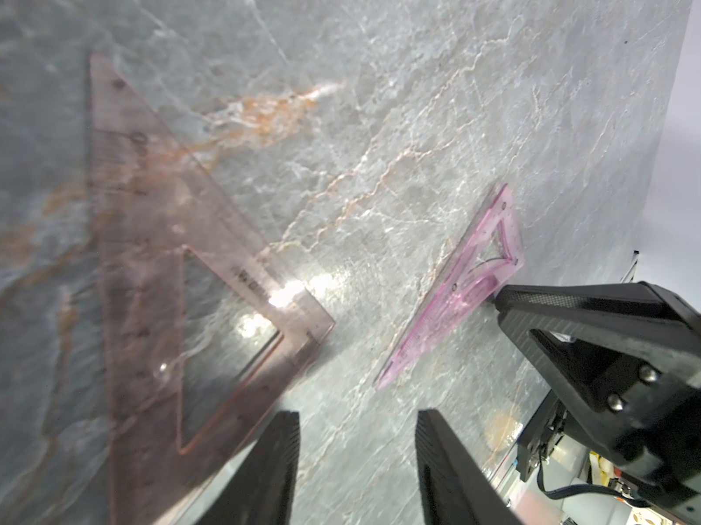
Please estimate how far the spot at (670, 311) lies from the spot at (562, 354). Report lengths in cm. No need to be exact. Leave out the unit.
5

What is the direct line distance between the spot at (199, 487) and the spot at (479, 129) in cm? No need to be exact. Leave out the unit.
16

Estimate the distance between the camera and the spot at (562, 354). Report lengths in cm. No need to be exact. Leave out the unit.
16

